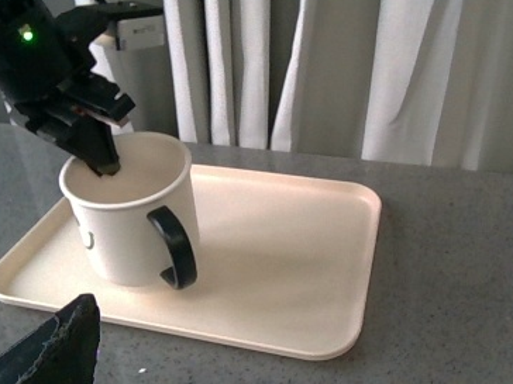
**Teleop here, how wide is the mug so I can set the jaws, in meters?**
0.085 meters

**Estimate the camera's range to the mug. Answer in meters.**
0.383 meters

